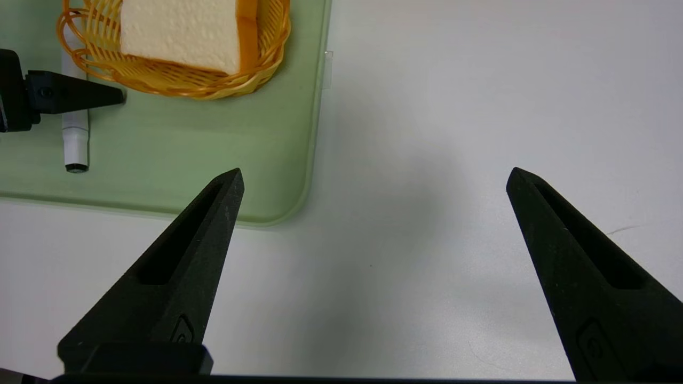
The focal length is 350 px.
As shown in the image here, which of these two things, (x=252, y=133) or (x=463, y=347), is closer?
(x=463, y=347)

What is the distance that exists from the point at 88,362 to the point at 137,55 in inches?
10.59

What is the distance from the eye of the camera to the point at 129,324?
0.198ft

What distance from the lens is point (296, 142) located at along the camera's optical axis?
10.29 inches

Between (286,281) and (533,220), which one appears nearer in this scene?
(533,220)

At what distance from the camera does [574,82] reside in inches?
8.93

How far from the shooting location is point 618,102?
220 millimetres

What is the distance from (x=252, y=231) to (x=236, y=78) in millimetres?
110

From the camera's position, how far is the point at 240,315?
0.833 ft

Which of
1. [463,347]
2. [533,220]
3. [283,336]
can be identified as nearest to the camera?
[533,220]

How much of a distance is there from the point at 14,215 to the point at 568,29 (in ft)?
1.567

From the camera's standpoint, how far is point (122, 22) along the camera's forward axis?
25.3 cm

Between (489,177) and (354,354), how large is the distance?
0.490ft

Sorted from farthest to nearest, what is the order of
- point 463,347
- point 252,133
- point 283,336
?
1. point 252,133
2. point 283,336
3. point 463,347

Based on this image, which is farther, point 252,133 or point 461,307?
point 252,133

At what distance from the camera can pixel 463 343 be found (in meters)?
0.220

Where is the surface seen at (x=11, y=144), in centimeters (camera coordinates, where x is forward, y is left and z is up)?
(32.2, 31.2, 4.7)

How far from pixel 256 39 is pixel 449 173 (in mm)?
163

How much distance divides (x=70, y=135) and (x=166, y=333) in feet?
1.011

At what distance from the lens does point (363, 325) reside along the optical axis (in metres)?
0.234

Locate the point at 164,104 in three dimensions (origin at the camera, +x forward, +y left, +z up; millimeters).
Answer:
(291, 152, 76)

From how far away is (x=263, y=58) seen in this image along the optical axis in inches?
8.52

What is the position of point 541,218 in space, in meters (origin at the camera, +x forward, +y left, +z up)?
(0.095, -0.054, -0.007)
